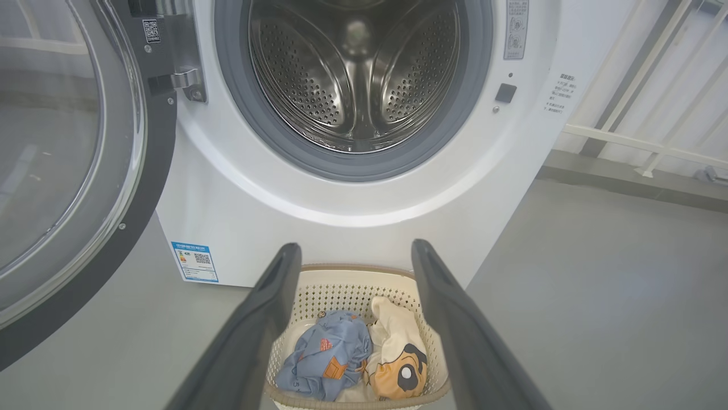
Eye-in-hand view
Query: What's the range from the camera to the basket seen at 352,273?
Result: about 52.4 centimeters
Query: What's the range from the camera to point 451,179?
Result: about 43.7 centimeters
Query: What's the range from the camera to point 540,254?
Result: about 82.7 centimeters
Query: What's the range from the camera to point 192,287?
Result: about 57.0 centimeters
